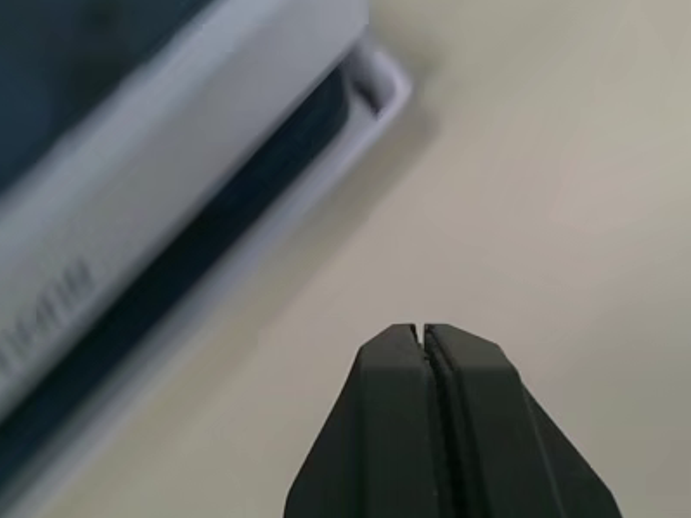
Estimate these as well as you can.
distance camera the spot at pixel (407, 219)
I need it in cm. Approximately 17.3 cm
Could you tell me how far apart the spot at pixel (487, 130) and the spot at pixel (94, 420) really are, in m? Approximately 0.120 m
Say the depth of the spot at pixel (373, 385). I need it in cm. Approximately 7.3 cm
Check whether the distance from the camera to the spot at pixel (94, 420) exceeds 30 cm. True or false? False
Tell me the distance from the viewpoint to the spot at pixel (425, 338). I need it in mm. Approximately 87 mm
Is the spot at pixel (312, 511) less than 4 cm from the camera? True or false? False
